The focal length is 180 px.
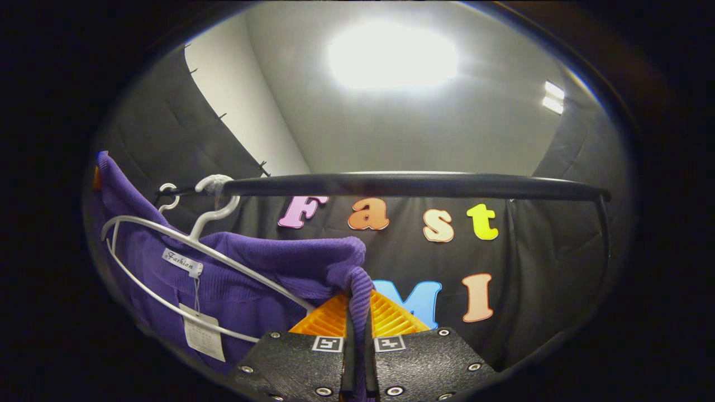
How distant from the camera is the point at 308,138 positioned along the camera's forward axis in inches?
87.45

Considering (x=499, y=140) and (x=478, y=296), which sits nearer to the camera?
(x=478, y=296)

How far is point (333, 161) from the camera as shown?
2596 millimetres

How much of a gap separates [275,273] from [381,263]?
73.6cm

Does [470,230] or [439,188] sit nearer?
[439,188]

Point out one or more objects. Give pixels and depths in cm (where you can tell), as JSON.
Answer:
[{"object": "hanger wire", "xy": [193, 244]}, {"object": "rail", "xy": [413, 183], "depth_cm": 10.5}, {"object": "bright ceiling light", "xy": [391, 56]}, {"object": "sweater", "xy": [251, 283], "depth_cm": 12.3}]

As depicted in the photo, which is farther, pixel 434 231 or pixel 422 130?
pixel 422 130

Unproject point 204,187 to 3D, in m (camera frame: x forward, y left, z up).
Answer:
(0.146, 0.173, 0.023)

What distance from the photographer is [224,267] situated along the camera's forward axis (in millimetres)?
117

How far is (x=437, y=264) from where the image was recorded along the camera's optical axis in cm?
76.2

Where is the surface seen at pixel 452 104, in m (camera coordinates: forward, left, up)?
(1.451, -1.020, 1.236)

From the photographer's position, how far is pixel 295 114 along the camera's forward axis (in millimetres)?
1852

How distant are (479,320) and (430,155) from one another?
224.3 cm

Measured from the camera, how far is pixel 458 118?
1.595 metres

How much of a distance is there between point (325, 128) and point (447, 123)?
1497mm

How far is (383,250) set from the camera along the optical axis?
0.843m

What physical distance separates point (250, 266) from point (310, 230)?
0.850 m

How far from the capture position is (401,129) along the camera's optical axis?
193.8 cm
